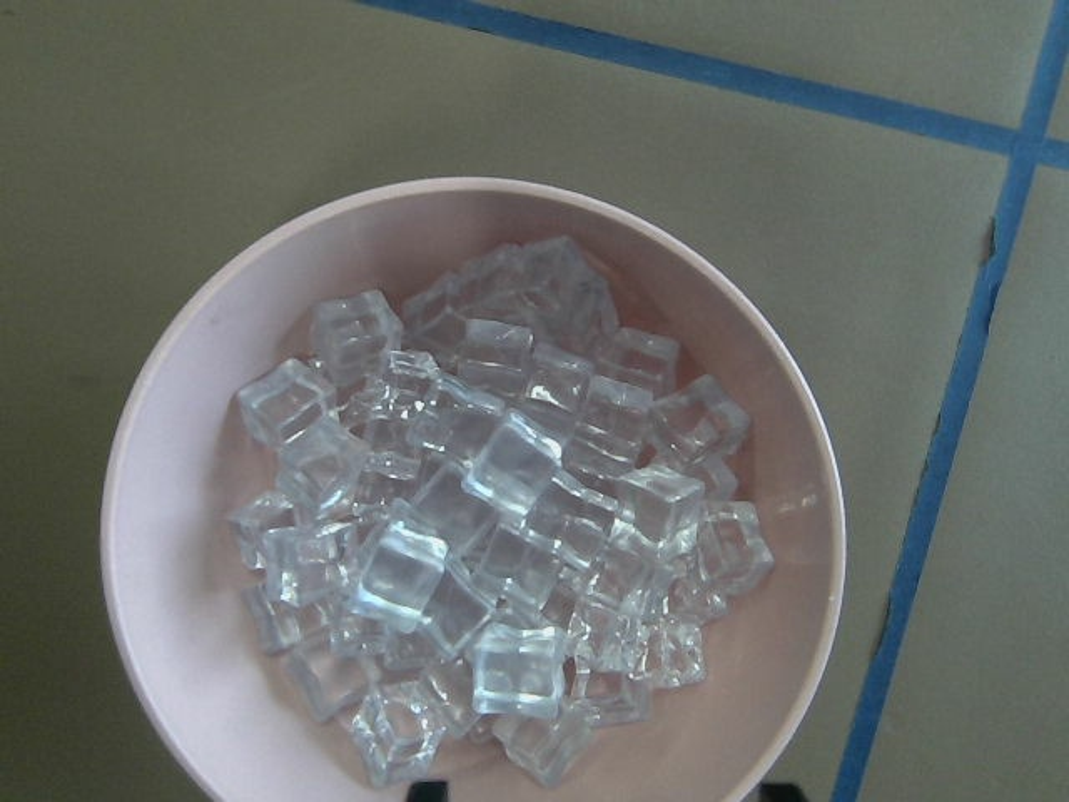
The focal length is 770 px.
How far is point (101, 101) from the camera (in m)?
0.30
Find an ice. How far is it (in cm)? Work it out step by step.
Pixel: (284, 401)
Edge pixels: (246, 424), (323, 380)
Size in the image = sqrt((323 - 246)^2 + (424 - 380)^2) = 89 px
Physical size ≈ 2.9 cm
Distance from the camera = focal length * physical size / size in the image = 770 * 2.9 / 89 = 25.1 cm
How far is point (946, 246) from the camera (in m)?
0.30
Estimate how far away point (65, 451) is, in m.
0.31
